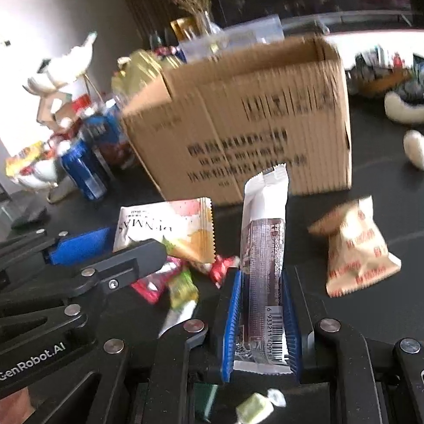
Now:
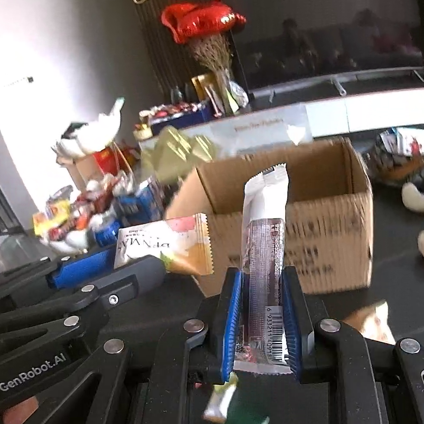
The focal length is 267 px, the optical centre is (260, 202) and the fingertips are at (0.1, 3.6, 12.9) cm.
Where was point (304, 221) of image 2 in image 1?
[267, 94]
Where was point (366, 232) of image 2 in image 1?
[341, 110]
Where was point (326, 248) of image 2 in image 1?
[296, 131]
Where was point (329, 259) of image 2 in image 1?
[300, 147]
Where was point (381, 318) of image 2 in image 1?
[365, 212]
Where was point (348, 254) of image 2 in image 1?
[323, 139]
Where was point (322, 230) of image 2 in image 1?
[289, 106]
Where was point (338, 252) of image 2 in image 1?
[311, 137]
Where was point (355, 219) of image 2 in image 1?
[327, 91]
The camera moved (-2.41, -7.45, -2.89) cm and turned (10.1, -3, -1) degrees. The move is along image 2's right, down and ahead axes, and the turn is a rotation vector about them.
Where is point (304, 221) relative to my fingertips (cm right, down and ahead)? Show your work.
Match in image 1: (267, 94)
Lens distortion: too large to triangulate
Depth ≈ 26.9 cm
Right of the camera = (x − centre x) × depth ÷ focal length = (304 − 260) × 26.9 ÷ 267 = 4.4 cm
Down from the camera = (y − centre y) × depth ÷ focal length = (221 − 202) × 26.9 ÷ 267 = 1.9 cm
Offset = (right, down, depth) − fingertips = (4.4, 1.9, 26.9) − (0.1, 3.6, 12.9) = (4.3, -1.7, 14.0) cm
If I closed now, would that point be between the fingertips? no
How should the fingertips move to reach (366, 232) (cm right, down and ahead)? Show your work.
Match in image 1: (341, 110)
Lens distortion: too large to triangulate
Depth ≈ 26.8 cm
Right of the camera ≈ 11.3 cm
Down from the camera ≈ 3.1 cm
Offset = (right, down, depth) − fingertips = (11.3, 3.1, 26.8) − (0.1, 3.6, 12.9) = (11.2, -0.5, 13.9) cm
If I closed now, would that point be between the fingertips? no
